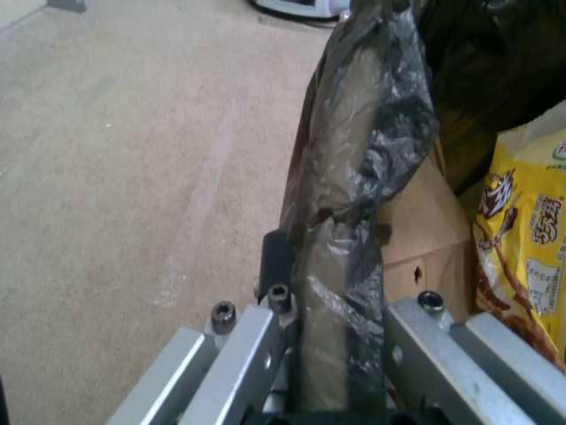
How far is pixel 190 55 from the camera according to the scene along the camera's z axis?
0.863 metres

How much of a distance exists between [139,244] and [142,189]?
0.103 m

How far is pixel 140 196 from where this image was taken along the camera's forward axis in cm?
55.1

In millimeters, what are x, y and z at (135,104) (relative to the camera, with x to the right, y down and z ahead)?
(-363, -204, 705)

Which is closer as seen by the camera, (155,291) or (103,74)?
(155,291)

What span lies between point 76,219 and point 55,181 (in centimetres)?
9.6

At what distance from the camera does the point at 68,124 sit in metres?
0.634

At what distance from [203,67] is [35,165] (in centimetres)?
45.1

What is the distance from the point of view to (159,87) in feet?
2.478

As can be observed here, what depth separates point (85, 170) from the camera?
569 mm

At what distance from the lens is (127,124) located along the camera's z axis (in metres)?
0.657

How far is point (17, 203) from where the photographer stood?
0.507 meters

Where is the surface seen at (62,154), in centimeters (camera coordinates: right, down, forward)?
(-45.4, -9.3, 58.4)

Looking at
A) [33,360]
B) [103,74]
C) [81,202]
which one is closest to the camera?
[33,360]

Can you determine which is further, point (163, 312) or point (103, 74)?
point (103, 74)

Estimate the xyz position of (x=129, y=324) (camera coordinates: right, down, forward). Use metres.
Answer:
(-0.228, 0.123, 0.424)

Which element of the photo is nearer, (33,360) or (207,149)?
(33,360)

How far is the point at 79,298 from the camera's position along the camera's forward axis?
43.3cm

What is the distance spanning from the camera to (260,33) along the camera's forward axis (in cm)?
100.4

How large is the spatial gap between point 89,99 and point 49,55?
0.218 meters

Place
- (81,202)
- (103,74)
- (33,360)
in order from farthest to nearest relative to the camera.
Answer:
(103,74) → (81,202) → (33,360)

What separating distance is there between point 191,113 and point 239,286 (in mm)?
396

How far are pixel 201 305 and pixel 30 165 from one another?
42.1 cm
